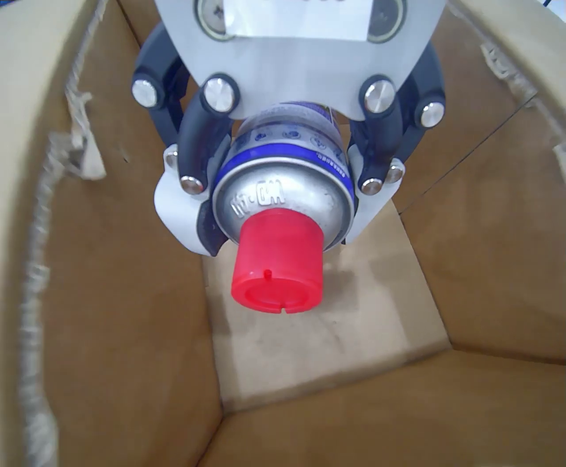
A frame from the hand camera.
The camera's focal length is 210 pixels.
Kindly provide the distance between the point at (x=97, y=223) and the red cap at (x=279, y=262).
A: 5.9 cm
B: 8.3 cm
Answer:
B: 8.3 cm
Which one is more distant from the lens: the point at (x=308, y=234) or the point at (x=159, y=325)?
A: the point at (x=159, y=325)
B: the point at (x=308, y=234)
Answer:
A: the point at (x=159, y=325)
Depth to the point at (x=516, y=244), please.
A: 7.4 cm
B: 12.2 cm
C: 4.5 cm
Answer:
B: 12.2 cm
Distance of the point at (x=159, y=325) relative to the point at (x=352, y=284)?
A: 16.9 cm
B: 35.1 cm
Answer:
A: 16.9 cm
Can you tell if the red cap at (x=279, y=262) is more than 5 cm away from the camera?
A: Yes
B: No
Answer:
A: Yes
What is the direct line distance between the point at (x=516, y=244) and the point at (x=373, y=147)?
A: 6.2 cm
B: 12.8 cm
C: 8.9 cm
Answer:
B: 12.8 cm
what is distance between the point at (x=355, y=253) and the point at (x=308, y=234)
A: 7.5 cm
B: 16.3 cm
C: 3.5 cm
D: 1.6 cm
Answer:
B: 16.3 cm
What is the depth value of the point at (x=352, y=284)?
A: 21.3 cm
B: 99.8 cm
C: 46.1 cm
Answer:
A: 21.3 cm
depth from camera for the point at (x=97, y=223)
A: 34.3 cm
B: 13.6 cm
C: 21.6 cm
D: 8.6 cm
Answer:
D: 8.6 cm
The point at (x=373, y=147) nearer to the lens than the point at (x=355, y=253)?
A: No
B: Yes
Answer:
B: Yes
